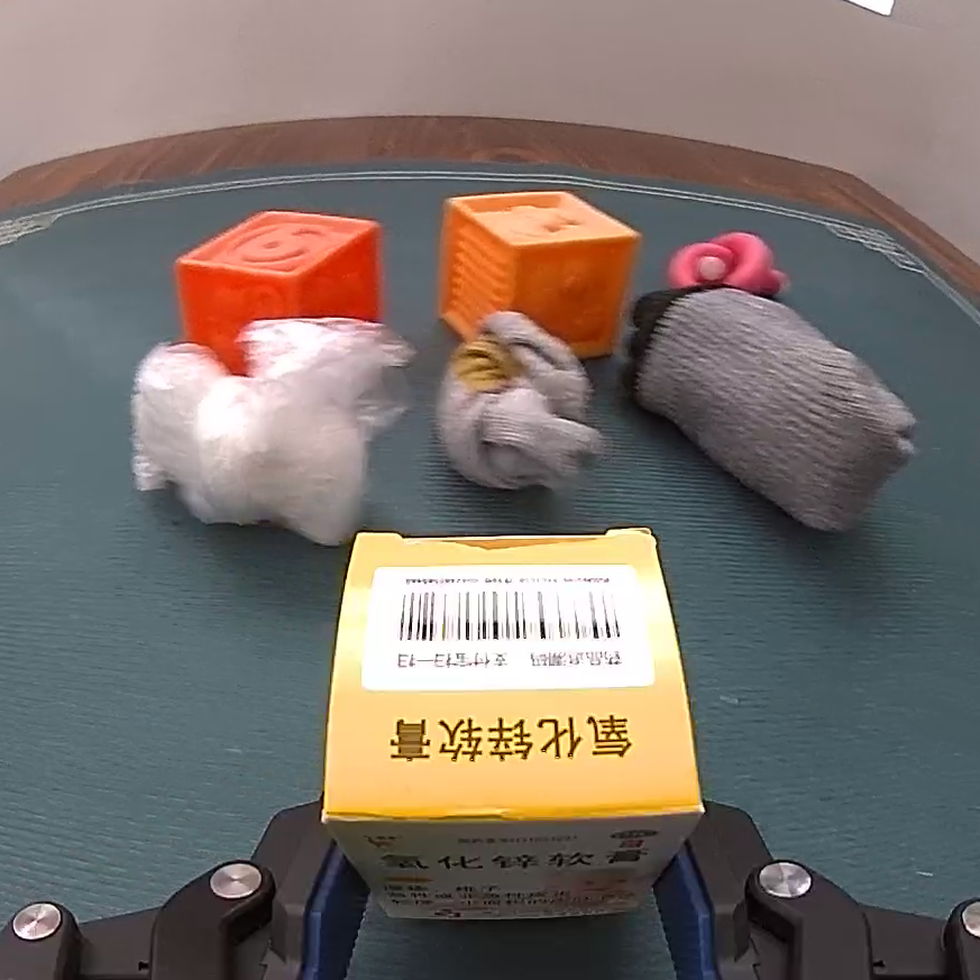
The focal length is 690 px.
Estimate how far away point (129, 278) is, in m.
0.31
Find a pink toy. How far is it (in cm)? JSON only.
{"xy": [725, 260], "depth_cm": 31.0}
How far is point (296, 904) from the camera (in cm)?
7.4
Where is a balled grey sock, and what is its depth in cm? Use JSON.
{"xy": [515, 419], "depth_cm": 17.9}
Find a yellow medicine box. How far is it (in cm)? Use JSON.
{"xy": [510, 677], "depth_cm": 8.5}
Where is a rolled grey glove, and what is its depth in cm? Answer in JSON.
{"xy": [770, 403], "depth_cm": 19.1}
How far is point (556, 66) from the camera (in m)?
0.59
